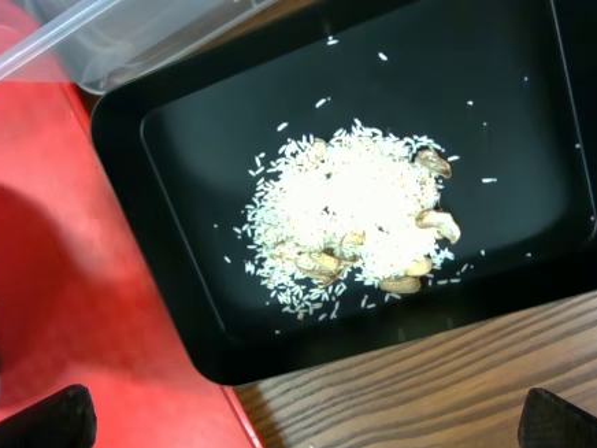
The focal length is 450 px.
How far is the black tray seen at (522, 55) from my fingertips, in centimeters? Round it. I estimate 24 cm.
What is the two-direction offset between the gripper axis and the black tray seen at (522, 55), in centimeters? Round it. Shift 12 cm right and 7 cm up.
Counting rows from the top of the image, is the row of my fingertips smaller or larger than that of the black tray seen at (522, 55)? The row number is larger for the fingertips.
